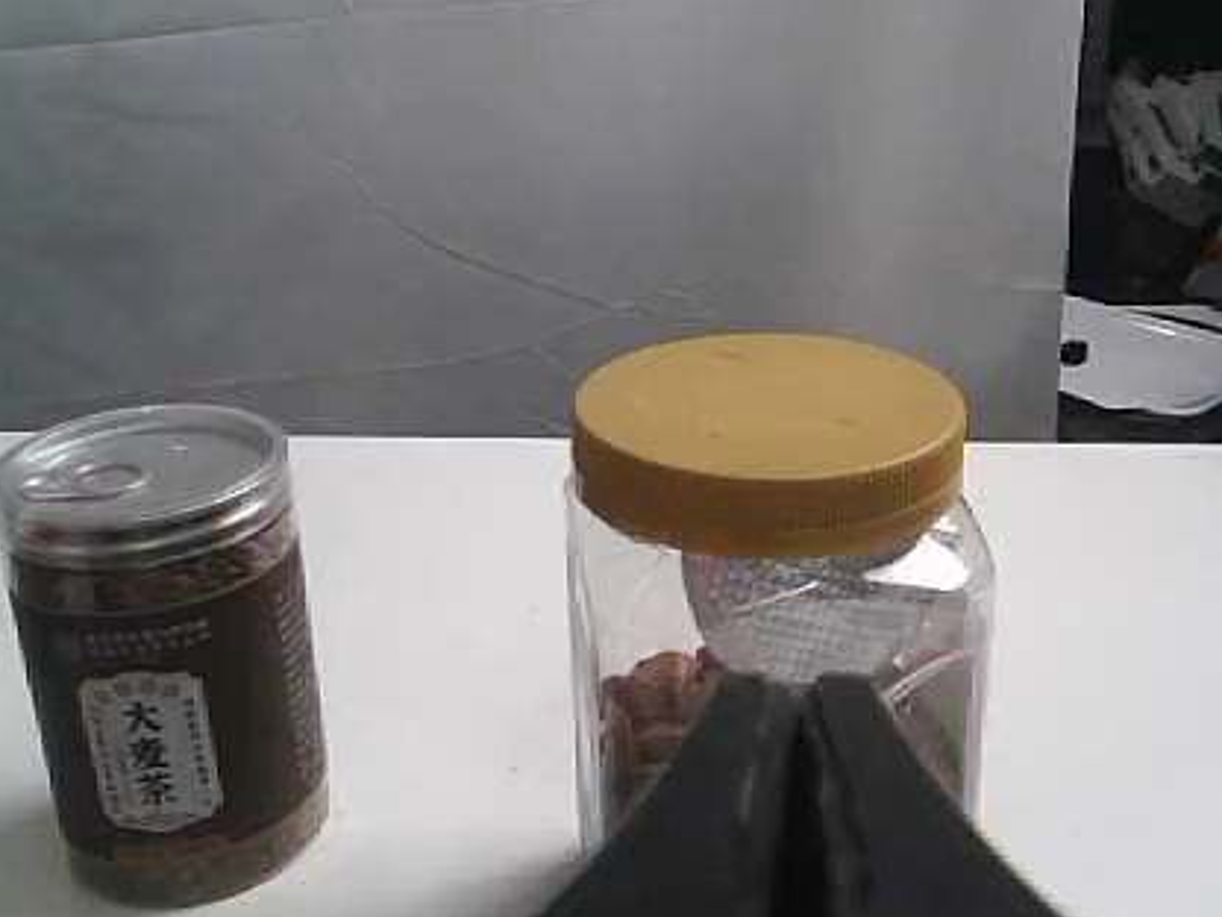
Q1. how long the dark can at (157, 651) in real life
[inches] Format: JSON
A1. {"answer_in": 5.7}

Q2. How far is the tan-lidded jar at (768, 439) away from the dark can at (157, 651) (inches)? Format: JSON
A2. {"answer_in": 7.2}

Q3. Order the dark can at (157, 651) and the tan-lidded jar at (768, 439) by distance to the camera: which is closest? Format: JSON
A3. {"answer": "tan-lidded jar"}

